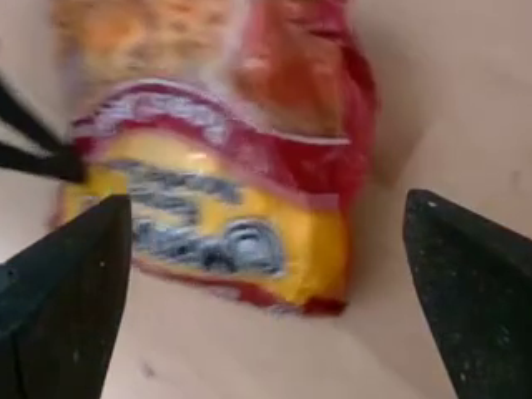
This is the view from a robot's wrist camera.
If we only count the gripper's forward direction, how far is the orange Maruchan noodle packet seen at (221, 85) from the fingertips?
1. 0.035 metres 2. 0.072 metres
2
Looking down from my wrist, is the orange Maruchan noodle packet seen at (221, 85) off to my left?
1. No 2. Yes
2
